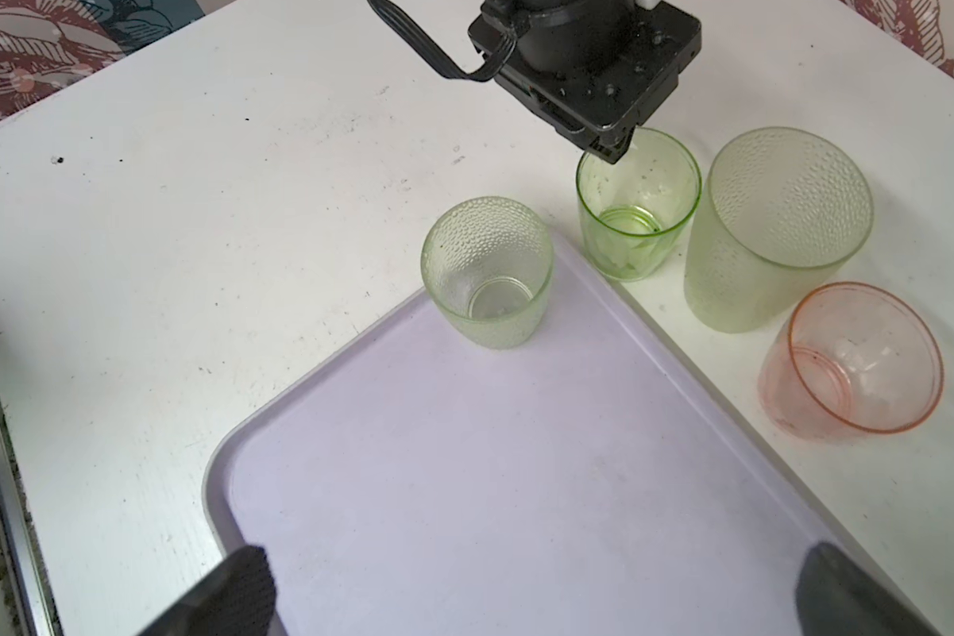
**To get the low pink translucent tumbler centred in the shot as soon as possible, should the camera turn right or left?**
right

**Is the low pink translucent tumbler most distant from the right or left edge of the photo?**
left

